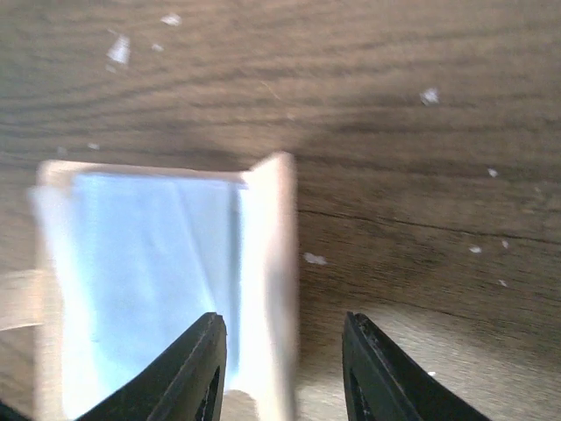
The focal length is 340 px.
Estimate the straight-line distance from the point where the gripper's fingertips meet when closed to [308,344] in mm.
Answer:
60

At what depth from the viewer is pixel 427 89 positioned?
4.99 inches

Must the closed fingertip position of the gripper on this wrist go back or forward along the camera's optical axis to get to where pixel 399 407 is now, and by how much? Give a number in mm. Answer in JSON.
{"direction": "back", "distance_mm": 39}

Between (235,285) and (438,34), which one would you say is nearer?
(438,34)

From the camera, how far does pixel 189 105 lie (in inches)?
6.99

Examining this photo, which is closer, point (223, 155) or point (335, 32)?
point (335, 32)

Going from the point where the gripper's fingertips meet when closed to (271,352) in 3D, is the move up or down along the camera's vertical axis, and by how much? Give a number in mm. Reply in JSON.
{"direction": "down", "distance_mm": 31}

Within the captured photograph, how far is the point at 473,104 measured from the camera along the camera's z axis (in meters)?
0.120

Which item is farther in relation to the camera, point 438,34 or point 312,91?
point 312,91

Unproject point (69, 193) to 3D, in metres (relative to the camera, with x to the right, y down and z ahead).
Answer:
(-0.080, -0.006, 0.129)

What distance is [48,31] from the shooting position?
23.3 centimetres

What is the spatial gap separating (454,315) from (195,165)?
0.441 feet

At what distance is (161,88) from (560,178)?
18.2cm

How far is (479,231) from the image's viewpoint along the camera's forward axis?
12.0 cm

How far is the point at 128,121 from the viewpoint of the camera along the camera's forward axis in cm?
19.8

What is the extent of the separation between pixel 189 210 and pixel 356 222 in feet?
0.230

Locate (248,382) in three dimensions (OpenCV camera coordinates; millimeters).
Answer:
(-14, 82, 161)

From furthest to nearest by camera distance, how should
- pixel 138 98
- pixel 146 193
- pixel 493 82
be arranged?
pixel 138 98, pixel 146 193, pixel 493 82

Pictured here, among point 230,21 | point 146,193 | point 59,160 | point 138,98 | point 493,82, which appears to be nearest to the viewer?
point 493,82

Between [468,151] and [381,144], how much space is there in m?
0.031

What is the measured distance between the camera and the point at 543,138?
0.365 feet

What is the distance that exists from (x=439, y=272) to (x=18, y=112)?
0.296 m

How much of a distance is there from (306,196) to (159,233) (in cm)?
6.3

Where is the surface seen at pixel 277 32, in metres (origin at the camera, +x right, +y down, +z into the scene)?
(-0.001, -0.081, 0.155)

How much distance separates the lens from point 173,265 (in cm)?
14.2

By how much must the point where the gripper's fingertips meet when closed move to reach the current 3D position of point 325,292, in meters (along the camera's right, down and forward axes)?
(0.018, 0.000, 0.050)

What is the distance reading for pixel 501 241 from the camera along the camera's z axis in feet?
0.383
